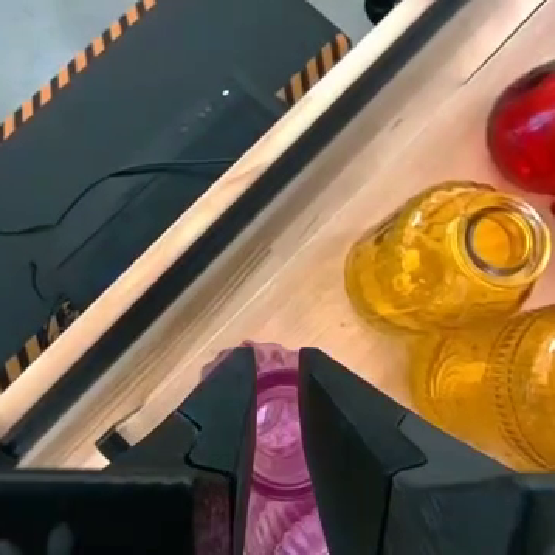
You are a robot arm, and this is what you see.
Operator: Can you estimate how wide the yellow vase @ 447,264 actually is?
A) 3 cm
B) 6 cm
Robot: B) 6 cm
Operator: Can you tell how far the yellow vase @ 447,264 is from the camera?
A) 19 cm
B) 11 cm
C) 31 cm
D) 7 cm
Robot: A) 19 cm
